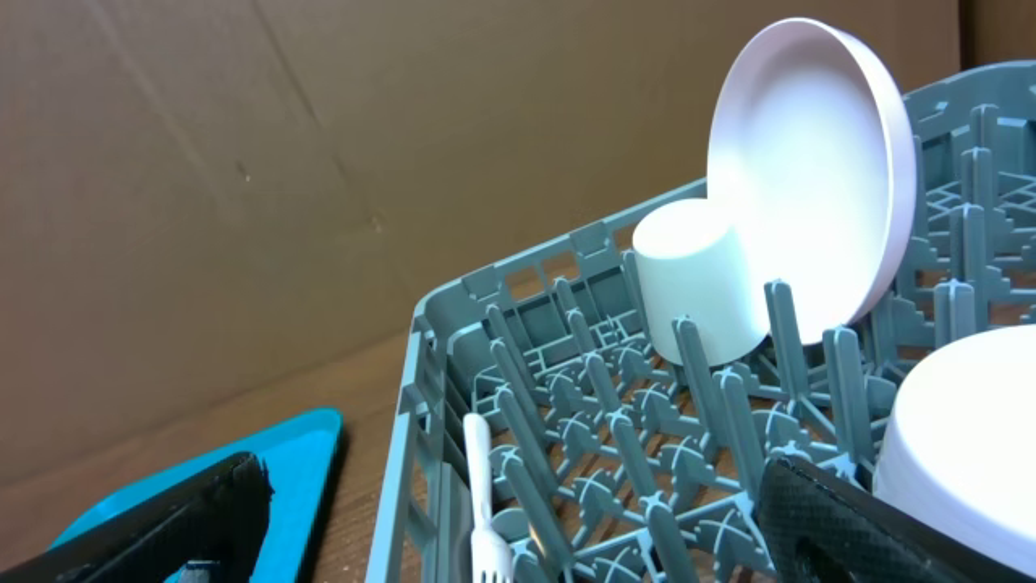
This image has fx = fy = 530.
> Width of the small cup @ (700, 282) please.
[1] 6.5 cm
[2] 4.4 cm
1
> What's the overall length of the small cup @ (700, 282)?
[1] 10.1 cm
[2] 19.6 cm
1
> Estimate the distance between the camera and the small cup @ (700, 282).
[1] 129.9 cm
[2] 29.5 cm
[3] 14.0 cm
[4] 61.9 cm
2
